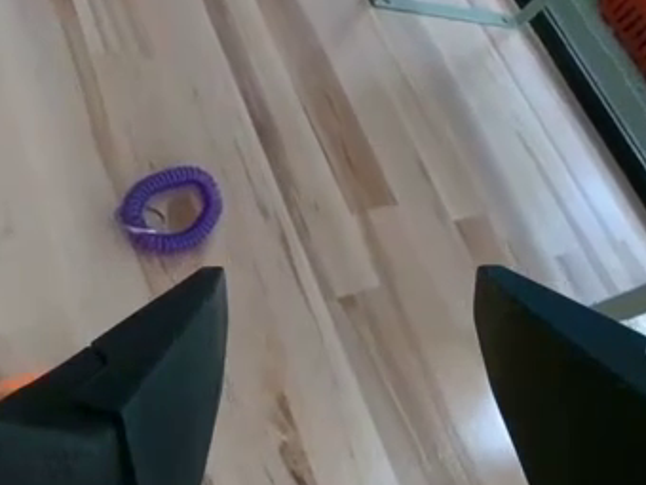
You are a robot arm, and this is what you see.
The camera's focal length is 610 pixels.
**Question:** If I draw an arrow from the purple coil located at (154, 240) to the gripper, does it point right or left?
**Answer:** Right

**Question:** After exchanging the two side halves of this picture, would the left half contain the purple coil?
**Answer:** No

